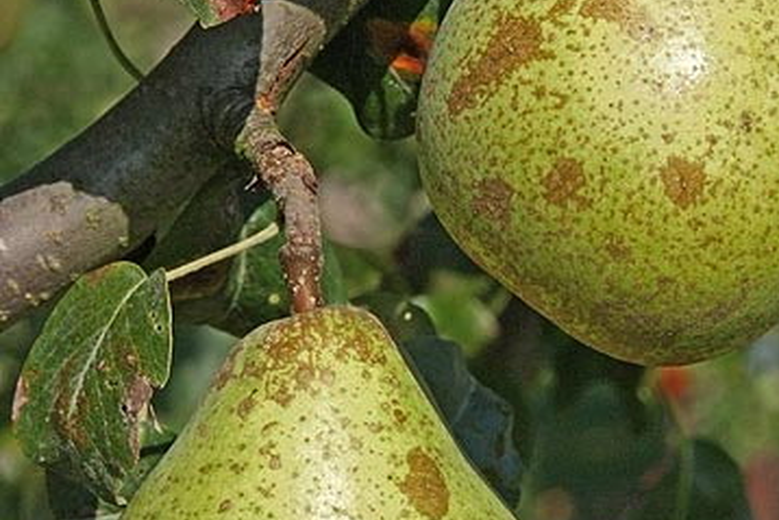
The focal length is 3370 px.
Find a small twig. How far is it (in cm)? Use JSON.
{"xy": [290, 203], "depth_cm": 55.3}
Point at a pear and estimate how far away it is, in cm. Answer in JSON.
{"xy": [649, 81], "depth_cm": 53.9}
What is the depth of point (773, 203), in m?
0.548
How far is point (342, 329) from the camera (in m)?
0.580
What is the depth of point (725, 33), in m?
0.545
